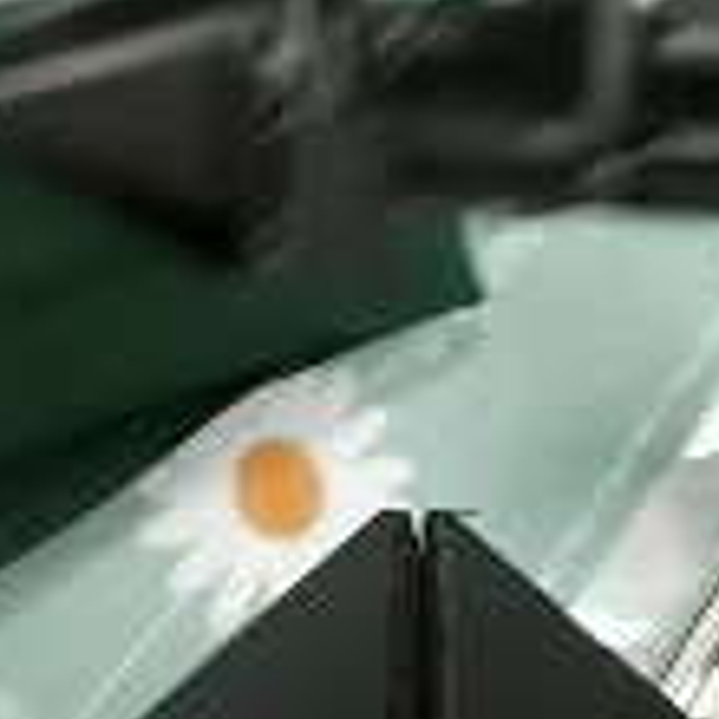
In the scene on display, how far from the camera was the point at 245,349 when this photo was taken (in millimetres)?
595

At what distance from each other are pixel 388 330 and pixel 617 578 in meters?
0.149

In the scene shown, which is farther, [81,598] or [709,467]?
[709,467]

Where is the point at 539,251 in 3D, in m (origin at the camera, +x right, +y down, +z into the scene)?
(0.079, -0.048, 0.690)

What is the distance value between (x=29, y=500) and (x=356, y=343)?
15.1cm

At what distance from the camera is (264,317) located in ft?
1.980

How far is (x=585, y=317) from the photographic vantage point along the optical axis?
2.289 ft

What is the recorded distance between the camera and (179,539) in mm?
570

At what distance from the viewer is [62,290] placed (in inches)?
22.18

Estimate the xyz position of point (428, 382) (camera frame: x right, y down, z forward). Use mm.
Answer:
(28, 9, 643)

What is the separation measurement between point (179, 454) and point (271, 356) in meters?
0.054

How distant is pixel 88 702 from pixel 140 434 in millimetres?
95

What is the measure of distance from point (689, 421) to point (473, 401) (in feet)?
0.397

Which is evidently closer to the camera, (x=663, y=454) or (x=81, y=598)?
(x=81, y=598)

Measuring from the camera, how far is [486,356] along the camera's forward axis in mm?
662

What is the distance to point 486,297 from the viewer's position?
26.18 inches

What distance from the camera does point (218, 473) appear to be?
0.583 meters

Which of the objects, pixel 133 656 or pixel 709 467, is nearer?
pixel 133 656

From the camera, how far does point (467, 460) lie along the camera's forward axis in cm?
64.4

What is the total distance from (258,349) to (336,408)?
4.2 cm

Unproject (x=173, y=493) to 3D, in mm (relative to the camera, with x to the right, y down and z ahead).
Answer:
(-67, 48, 572)
